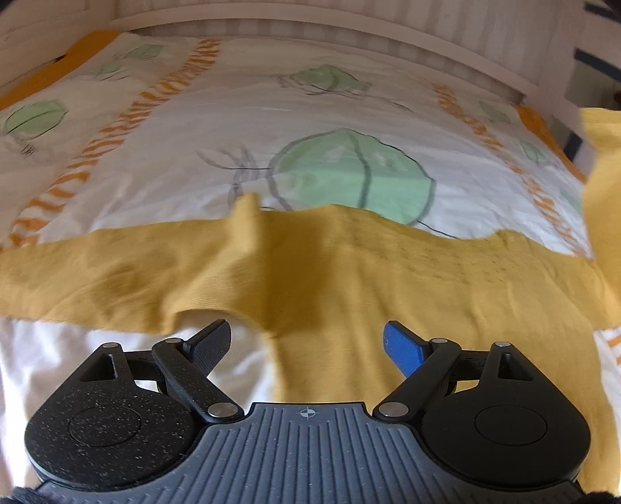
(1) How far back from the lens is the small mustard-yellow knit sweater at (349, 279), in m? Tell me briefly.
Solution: Roughly 0.245 metres.
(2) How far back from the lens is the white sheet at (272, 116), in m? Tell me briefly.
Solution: Roughly 0.467 metres.
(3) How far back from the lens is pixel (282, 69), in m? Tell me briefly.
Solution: Roughly 0.710 metres.
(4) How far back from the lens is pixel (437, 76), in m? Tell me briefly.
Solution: Roughly 0.834 metres.
